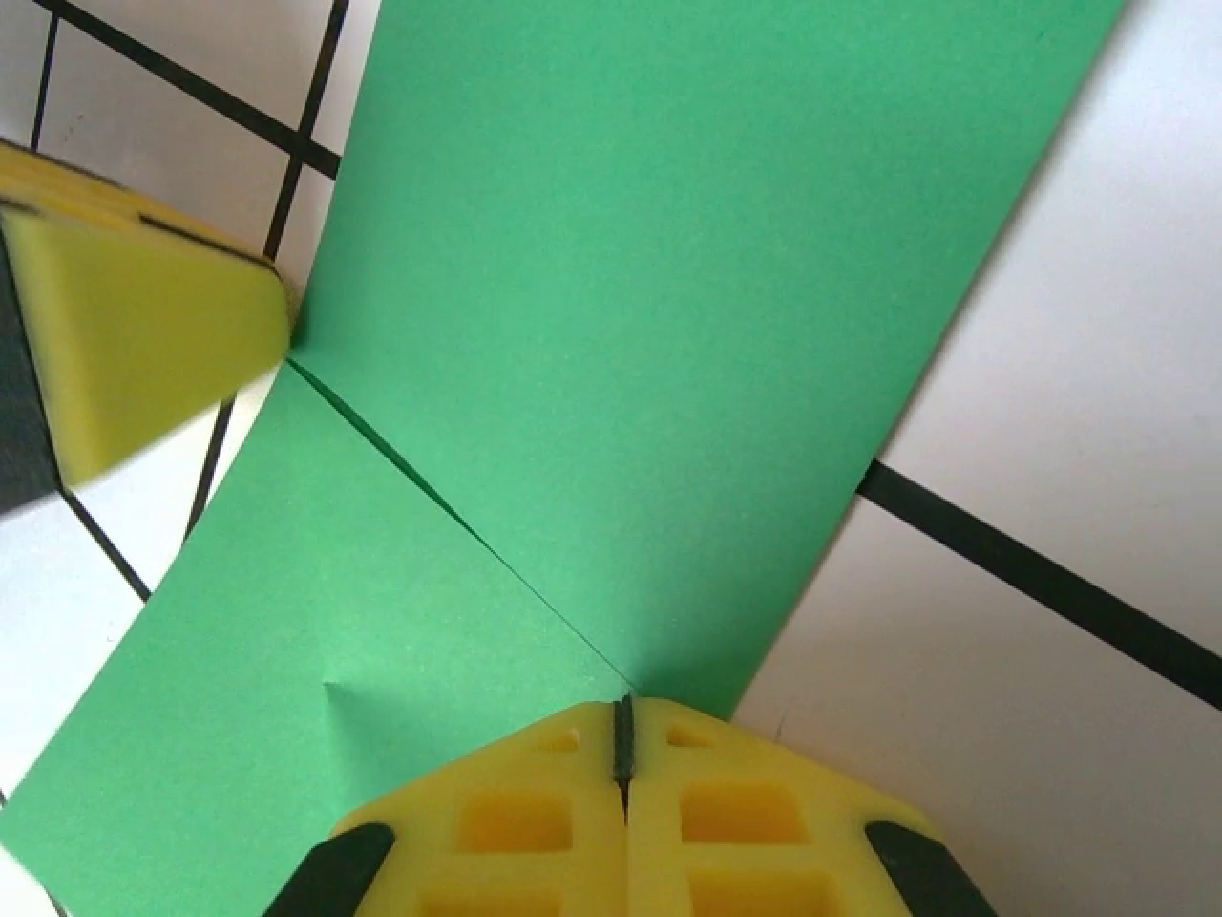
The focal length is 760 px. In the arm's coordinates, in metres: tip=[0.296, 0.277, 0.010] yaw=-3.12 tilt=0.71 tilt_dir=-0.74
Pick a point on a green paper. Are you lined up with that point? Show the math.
Green paper: at (652, 256)
Where the gripper would land if lowered straight down: (636, 739)
Error right in the picture ≈ 0.004 m
Error up in the picture ≈ 0.060 m
Picture right, in the arm's axes = (cos(yaw), sin(yaw)) = (cos(-3.12), sin(-3.12)) = (-1.000, -0.022)
Picture up, in the arm's axes = (-sin(yaw), cos(yaw)) = (0.022, -1.000)
Move = error right * picture right + error up * picture up = 0.004 * (-1.000, -0.022) + 0.060 * (0.022, -1.000) = (-0.003, -0.060) m
New position = tip + move = (0.296, 0.277) + (-0.003, -0.060) = (0.293, 0.217) m
Length of the move = sqrt((-0.003)^2 + (-0.060)^2) = 0.060 m
Lined up (within 0.02 m)? 0.060 >= 0.02, so no
